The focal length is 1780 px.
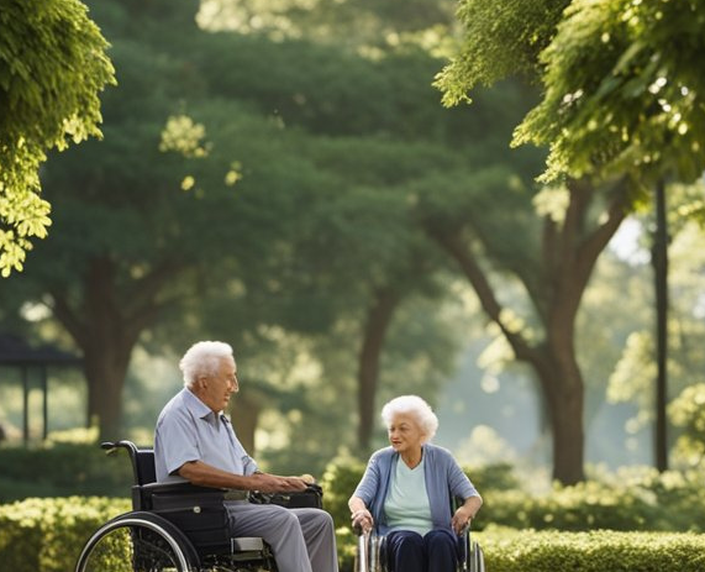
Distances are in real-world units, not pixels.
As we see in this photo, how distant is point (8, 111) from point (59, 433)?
2939 centimetres

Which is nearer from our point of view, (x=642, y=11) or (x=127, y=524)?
(x=642, y=11)

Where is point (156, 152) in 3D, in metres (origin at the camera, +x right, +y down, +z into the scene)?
(-3.24, -2.20, 29.45)

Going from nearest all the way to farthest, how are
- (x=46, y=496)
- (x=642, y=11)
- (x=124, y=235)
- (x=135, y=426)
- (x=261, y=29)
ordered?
(x=642, y=11)
(x=46, y=496)
(x=124, y=235)
(x=261, y=29)
(x=135, y=426)

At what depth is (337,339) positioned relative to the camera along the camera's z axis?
4429 cm

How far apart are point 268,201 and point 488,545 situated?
18.3 meters

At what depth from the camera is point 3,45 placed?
919 centimetres

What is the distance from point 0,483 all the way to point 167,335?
1517 centimetres

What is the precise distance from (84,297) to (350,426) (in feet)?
66.5

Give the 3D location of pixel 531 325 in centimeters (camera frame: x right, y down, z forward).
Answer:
(553, 122, 5507)

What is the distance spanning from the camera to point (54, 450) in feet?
89.9

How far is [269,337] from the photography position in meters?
43.0

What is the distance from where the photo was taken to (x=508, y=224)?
103 feet

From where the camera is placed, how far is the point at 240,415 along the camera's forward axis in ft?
69.9

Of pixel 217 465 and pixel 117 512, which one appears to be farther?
pixel 117 512

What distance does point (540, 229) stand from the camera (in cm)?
3799

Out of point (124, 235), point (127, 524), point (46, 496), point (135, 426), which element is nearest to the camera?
point (127, 524)

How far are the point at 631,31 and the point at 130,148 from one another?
74.9 feet

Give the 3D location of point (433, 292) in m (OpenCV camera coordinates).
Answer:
(1.62, 0.12, 35.48)

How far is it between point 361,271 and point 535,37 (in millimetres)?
21093

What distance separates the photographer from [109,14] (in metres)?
30.9

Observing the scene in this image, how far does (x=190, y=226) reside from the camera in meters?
30.2

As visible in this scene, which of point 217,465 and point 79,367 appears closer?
point 217,465
